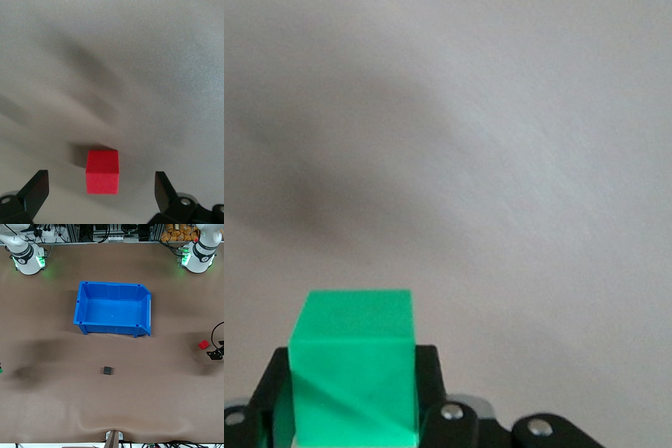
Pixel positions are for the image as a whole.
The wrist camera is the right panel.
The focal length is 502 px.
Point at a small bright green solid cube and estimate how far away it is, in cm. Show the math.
Position in the image: (354, 370)
Endpoints: (291, 373), (414, 367)
Size in the image = √((414 − 291)² + (373 − 367)²) = 123 px
Physical size ≈ 3.3 cm
Distance = focal length × physical size / size in the image = 502 × 3.3 / 123 = 13.5 cm
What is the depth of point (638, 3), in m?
0.256
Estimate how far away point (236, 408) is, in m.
0.118
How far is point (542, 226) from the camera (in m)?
0.278
